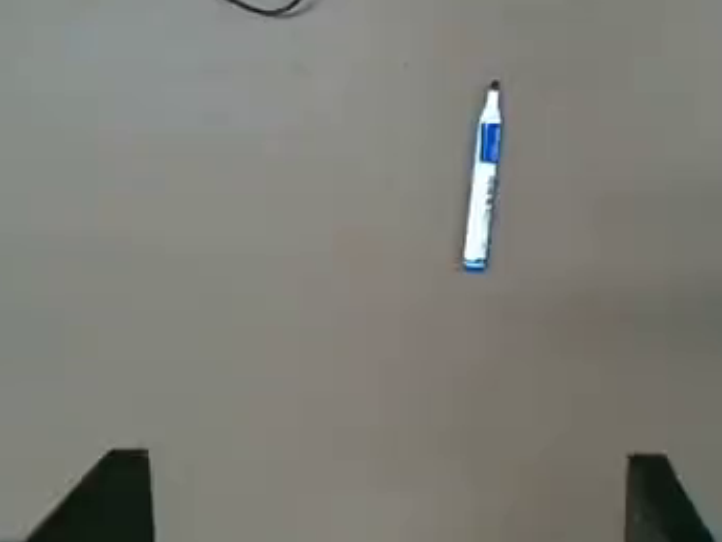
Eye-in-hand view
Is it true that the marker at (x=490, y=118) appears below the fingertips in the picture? No.
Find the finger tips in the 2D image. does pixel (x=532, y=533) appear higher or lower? Lower.
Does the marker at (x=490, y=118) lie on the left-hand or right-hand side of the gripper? Right.
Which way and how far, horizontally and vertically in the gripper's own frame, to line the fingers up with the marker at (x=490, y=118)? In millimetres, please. Right by 39 mm, up by 56 mm.
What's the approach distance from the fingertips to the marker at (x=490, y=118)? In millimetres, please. 435 mm.
